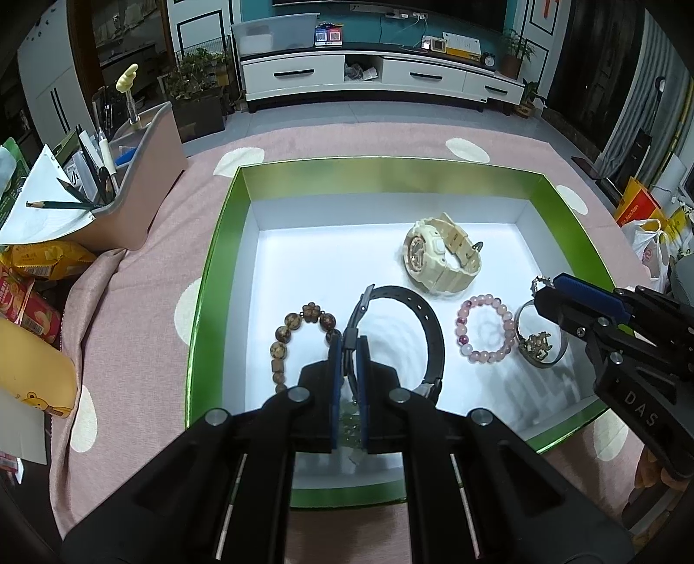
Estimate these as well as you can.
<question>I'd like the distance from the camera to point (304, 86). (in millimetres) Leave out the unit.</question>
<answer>1296</answer>
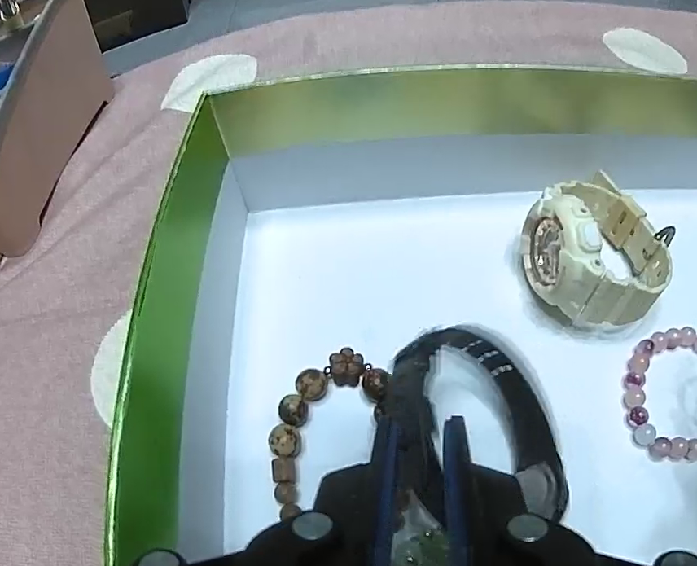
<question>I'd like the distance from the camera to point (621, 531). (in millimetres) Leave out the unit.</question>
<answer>140</answer>
